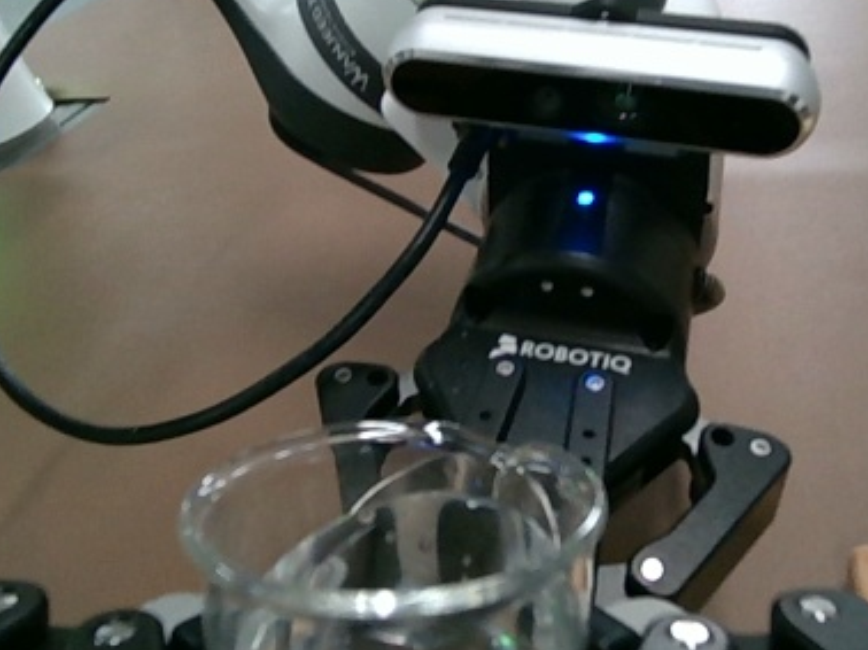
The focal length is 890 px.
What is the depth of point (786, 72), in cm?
22.1
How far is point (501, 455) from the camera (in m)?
0.142
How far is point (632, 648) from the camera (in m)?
0.118
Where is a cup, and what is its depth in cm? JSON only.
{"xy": [398, 568], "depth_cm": 13.9}
